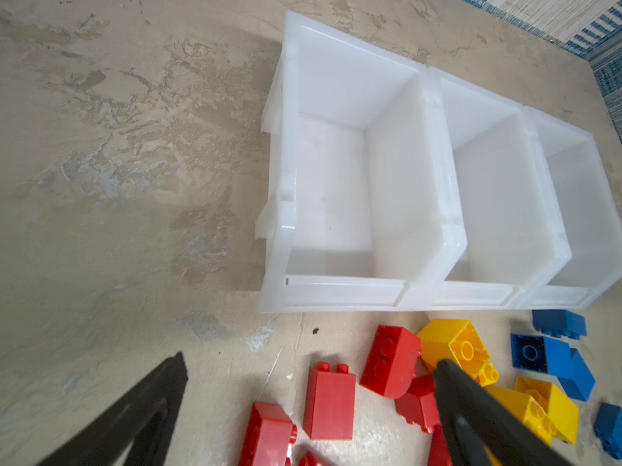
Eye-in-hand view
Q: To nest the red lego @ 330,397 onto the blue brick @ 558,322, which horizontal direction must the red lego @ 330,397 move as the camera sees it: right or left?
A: Right.
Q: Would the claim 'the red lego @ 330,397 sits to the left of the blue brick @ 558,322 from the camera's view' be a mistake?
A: No.
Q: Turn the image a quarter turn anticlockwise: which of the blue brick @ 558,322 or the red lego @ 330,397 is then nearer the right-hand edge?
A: The red lego.
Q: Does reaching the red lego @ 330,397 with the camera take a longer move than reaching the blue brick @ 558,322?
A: No.
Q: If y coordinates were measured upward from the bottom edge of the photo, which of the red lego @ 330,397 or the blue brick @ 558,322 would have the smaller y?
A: The red lego.
